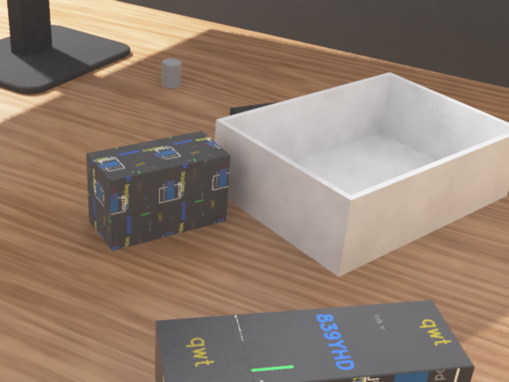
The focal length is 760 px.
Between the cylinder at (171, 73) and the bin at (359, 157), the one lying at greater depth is the cylinder.
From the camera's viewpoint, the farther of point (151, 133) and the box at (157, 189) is point (151, 133).
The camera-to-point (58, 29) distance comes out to 45.7 inches.
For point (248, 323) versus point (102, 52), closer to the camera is point (248, 323).
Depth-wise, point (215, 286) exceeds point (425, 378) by 6.9 inches.
